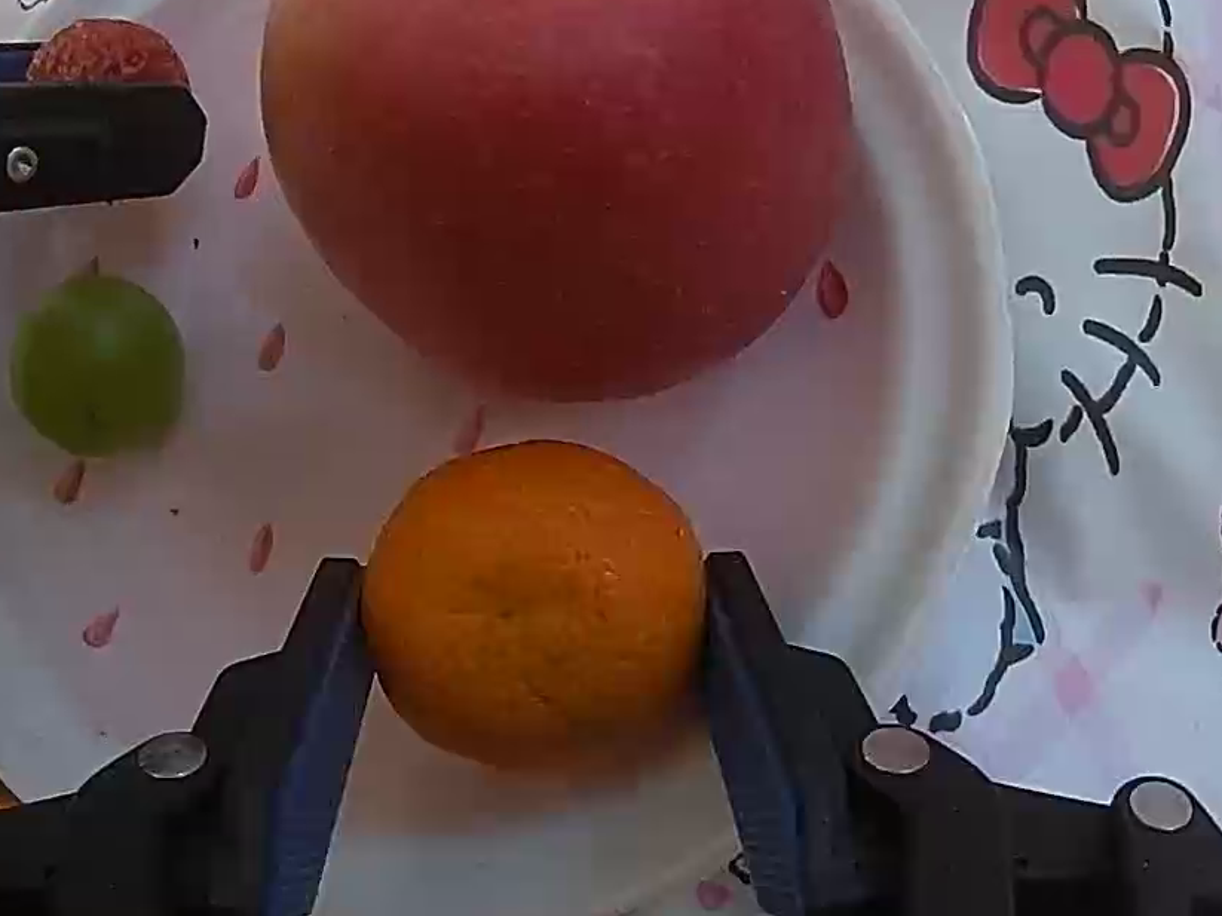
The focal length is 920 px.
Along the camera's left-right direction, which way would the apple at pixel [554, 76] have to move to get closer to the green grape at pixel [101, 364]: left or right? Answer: left
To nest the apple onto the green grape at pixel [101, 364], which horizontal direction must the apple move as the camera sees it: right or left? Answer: left
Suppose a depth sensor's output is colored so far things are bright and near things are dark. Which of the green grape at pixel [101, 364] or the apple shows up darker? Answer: the apple
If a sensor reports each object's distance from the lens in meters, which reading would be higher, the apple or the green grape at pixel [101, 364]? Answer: the green grape
